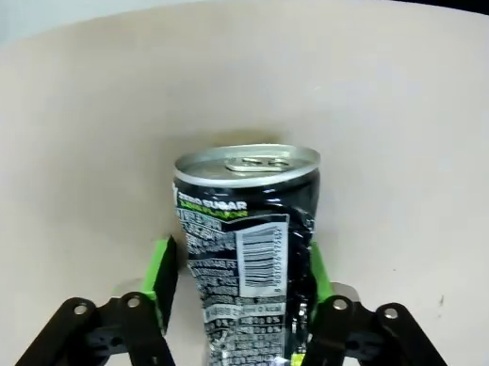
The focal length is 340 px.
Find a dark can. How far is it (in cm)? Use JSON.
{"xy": [245, 198], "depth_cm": 10.5}
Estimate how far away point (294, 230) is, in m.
0.109
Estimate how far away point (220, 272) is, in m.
0.115
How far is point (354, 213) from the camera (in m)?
0.152
